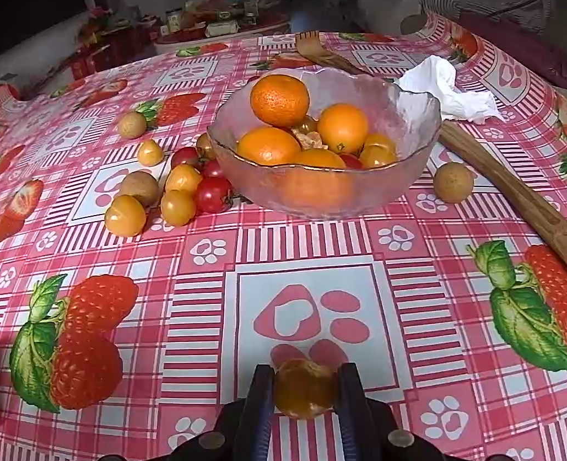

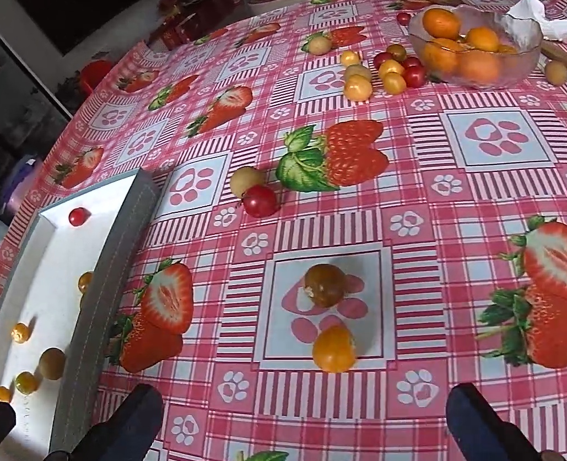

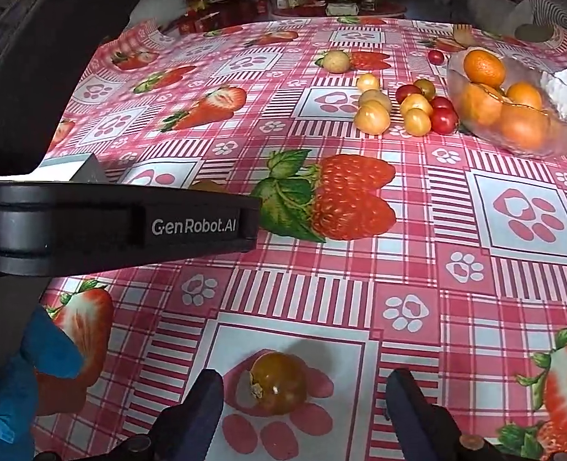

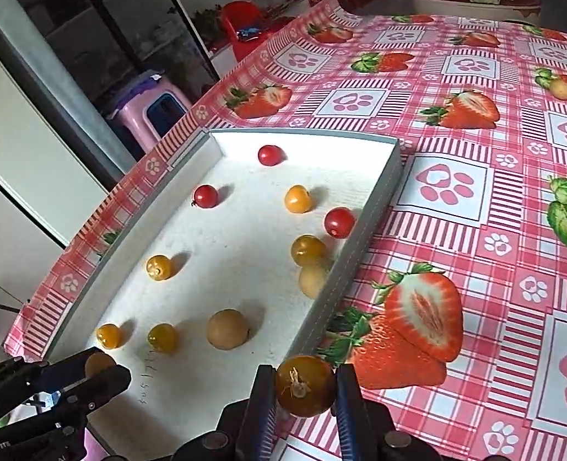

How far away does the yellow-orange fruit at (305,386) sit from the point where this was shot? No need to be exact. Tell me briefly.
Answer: Estimated at 10 centimetres.
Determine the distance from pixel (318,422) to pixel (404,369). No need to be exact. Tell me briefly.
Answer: Straight line: 6 centimetres.
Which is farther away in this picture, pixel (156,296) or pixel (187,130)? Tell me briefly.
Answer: Farther: pixel (187,130)
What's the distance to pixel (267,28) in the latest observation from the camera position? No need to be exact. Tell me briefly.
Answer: I'd say 183 centimetres.
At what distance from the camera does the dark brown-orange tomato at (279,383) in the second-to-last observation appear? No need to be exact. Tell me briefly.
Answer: Around 11 centimetres.
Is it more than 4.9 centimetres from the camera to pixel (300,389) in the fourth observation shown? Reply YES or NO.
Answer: YES
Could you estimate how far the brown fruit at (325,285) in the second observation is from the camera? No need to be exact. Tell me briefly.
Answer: Approximately 17 centimetres.
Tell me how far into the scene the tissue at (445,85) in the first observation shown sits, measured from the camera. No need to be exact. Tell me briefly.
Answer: Approximately 23 centimetres.
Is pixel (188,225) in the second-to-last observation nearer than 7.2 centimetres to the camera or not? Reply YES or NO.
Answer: NO
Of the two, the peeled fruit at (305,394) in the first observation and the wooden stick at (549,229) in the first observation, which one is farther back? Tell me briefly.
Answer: The wooden stick is the farther one.
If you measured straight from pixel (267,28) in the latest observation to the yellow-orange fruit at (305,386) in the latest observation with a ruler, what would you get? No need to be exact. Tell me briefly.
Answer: roughly 217 centimetres
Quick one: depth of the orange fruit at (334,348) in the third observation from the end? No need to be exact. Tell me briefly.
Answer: About 15 centimetres.
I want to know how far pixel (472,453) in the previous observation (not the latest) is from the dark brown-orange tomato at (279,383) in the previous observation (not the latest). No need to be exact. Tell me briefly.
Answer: It's about 7 centimetres.
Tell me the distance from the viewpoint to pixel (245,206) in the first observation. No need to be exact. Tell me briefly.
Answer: That's 20 centimetres.
